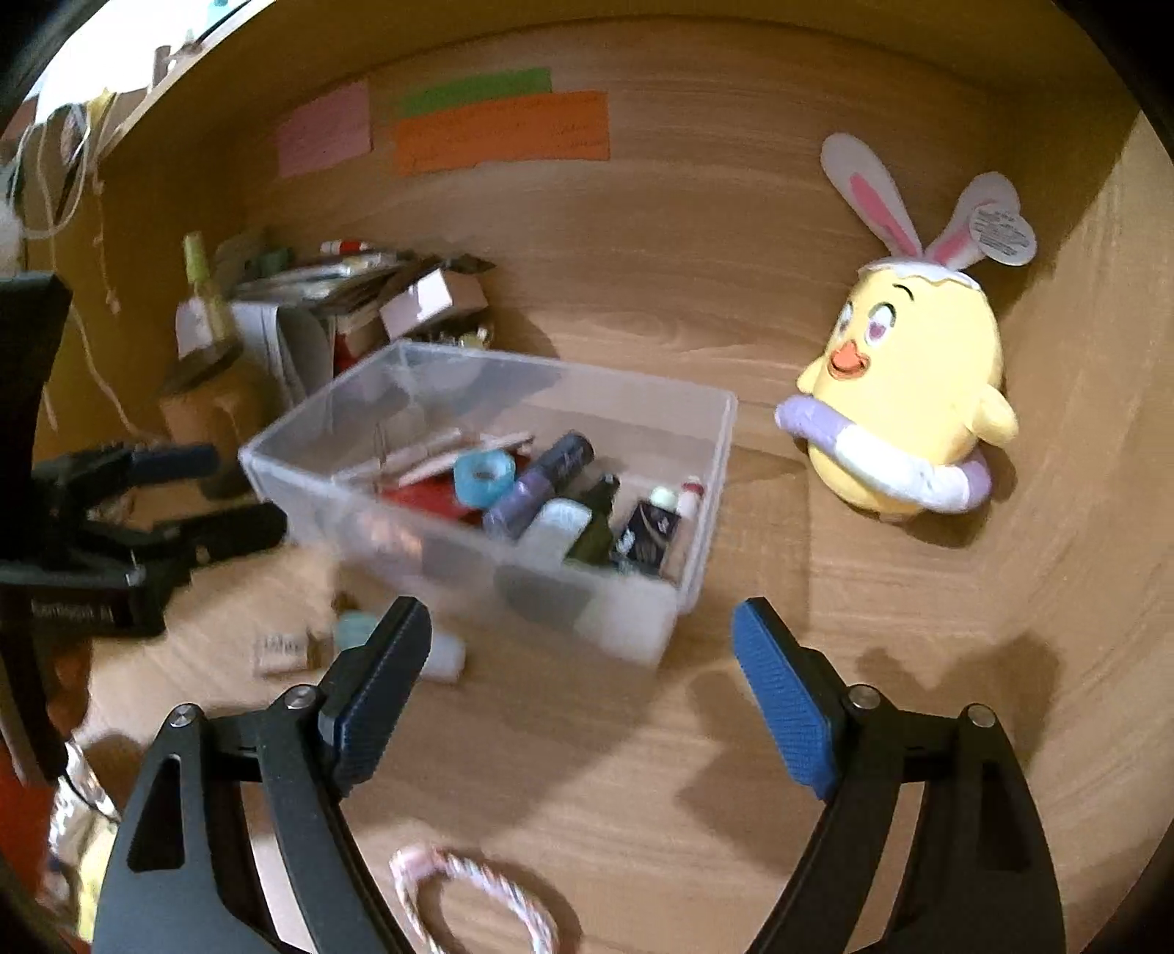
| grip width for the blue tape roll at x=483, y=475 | 39 millimeters |
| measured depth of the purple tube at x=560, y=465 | 285 millimeters |
